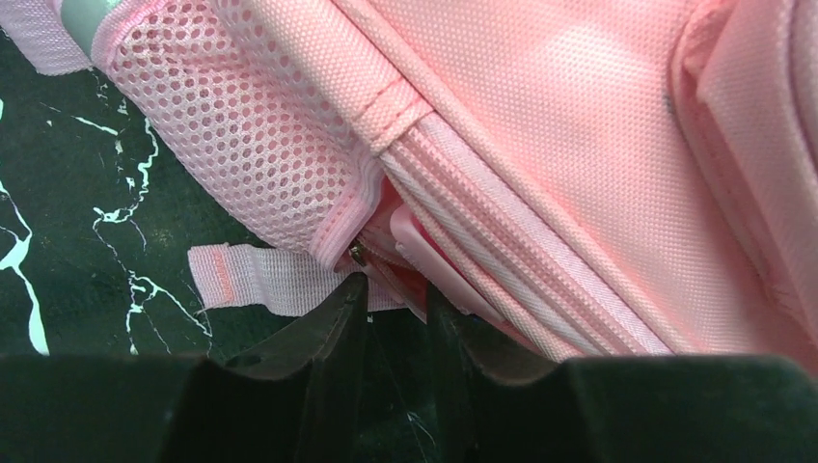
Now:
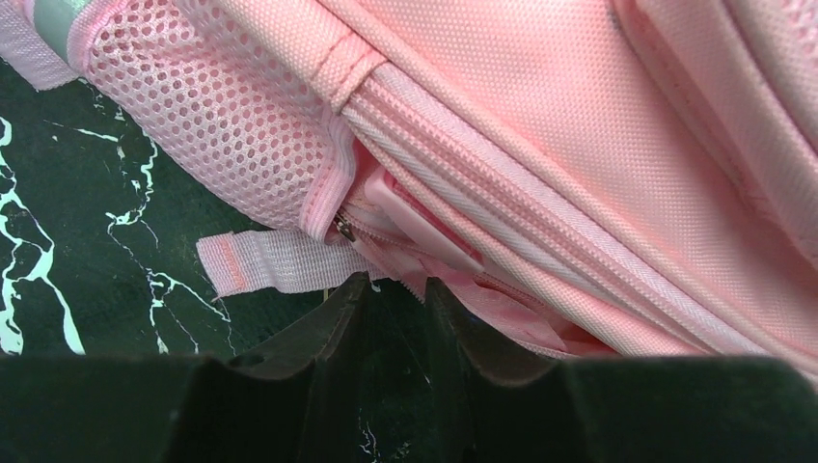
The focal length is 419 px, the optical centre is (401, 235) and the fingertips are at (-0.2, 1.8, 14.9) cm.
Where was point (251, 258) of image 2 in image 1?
[244, 273]
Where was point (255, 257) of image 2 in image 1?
[248, 271]
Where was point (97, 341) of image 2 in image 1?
[64, 342]
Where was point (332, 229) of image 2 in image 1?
[344, 256]
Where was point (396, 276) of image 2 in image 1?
[399, 298]
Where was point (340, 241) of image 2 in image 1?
[349, 268]
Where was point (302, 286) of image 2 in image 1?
[294, 310]
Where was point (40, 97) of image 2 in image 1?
[39, 79]
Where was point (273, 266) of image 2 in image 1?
[266, 285]
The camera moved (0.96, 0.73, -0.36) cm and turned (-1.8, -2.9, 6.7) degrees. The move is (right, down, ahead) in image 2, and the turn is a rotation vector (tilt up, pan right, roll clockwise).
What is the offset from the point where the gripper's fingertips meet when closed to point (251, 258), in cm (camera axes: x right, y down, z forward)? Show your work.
Same point in image 1: (244, 273)
Lens distortion: small
With the camera's turn undone = (244, 273) rotated by (1.8, 2.9, -6.7) degrees = (273, 276)
Parallax in x = 273 − 251 = 22 px
Pixels from centre = 273 − 401 = -128 px
Depth = (focal length × move right − pixels from centre × move ahead) ÷ parallax = (419 × 0.96 − (-128) × (-0.36)) ÷ 22 = (402.24 − 46.08) ÷ 22 = 356.16 ÷ 22 = 16.2 cm
Right of the camera = (x − centre x) × depth ÷ focal length = (251 − 401) × 16.2 ÷ 419 = -5.8 cm
Down from the camera = (y − centre y) × depth ÷ focal length = (258 − 235) × 16.2 ÷ 419 = 0.9 cm
Offset = (right, down, depth) − fingertips = (-5.8, 0.9, 16.2) − (-0.2, 1.8, 14.9) = (-5.6, -0.9, 1.3) cm
Between the fingers? no
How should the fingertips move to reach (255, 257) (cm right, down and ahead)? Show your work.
Same point in image 1: (248, 271)
Lens distortion: small
With the camera's turn undone = (248, 271) rotated by (1.8, 2.9, -6.7) degrees = (276, 273)
Parallax in x = 276 − 255 = 21 px
Pixels from centre = 276 − 401 = -125 px
Depth = (focal length × move right − pixels from centre × move ahead) ÷ parallax = (419 × 0.96 − (-125) × (-0.36)) ÷ 21 = (402.24 − 45) ÷ 21 = 357.24 ÷ 21 = 17.0 cm
Right of the camera = (x − centre x) × depth ÷ focal length = (255 − 401) × 17.0 ÷ 419 = -5.9 cm
Down from the camera = (y − centre y) × depth ÷ focal length = (257 − 235) × 17.0 ÷ 419 = 0.9 cm
Offset = (right, down, depth) − fingertips = (-5.9, 0.9, 17.0) − (-0.2, 1.8, 14.9) = (-5.7, -0.9, 2.1) cm
Between the fingers? no
